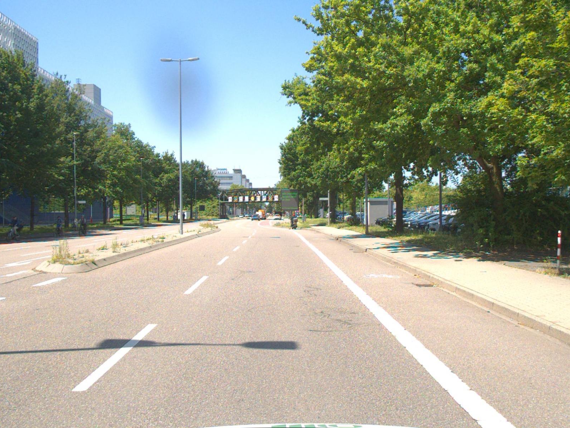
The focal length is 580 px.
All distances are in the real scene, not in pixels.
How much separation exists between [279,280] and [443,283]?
3.66 metres

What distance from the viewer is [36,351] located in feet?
20.7

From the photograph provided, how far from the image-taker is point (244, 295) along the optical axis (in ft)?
35.5

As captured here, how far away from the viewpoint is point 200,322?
8195mm

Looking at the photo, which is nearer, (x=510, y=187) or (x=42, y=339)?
(x=42, y=339)

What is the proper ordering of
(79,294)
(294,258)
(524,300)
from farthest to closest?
(294,258) → (79,294) → (524,300)

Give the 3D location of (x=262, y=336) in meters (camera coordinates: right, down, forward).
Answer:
(-0.29, 1.46, 7.23)

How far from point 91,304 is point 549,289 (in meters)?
8.19

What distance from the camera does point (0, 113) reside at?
42.6 m

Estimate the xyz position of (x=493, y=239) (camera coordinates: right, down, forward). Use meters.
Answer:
(7.38, 0.85, 20.30)

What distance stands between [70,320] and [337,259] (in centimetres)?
1230

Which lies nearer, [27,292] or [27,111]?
[27,292]

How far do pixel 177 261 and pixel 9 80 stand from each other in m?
37.5

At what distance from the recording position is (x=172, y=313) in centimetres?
879

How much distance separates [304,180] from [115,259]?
5291 centimetres

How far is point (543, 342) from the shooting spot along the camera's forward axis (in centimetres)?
716

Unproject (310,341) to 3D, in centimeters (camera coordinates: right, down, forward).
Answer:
(31, 149, 710)

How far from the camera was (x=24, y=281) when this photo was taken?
12458 millimetres

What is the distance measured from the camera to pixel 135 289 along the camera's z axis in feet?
37.4

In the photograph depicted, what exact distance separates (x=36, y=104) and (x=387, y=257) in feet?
128

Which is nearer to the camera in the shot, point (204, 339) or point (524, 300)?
point (204, 339)

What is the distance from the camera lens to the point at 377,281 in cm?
1345

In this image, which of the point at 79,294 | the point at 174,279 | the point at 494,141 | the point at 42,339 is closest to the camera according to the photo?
the point at 42,339
